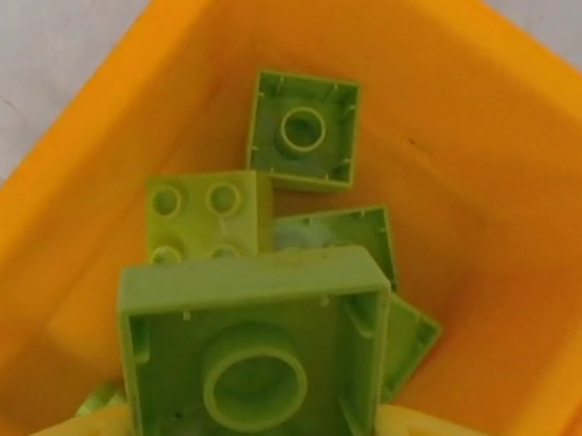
**right or left: where does the lime green lego at (x=301, y=137) have to go to get to the lime green brick at (x=207, y=215)?
A. left
B. right**
A

**So the gripper opens to 2cm. Is the lime green lego at (x=301, y=137) too wide for it?
A. Yes
B. No**
A

**Moving the lime green lego at (x=301, y=137) toward the lime green brick at (x=207, y=215): up or down, as seen in the picture?
A. up
B. down**
B

